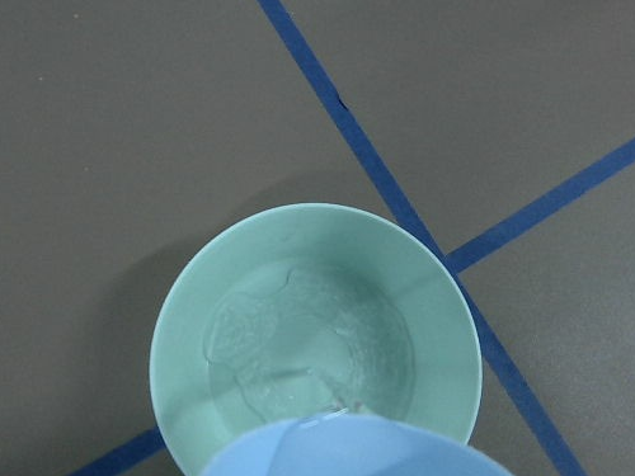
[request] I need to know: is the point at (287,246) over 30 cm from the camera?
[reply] No
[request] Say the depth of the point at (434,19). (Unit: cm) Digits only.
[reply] 30.4
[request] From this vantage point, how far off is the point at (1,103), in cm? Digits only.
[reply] 27.0
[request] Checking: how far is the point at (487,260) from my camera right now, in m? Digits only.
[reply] 0.273
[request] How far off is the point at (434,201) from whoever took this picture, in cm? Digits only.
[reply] 27.9
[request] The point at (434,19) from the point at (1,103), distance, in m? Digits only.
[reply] 0.216
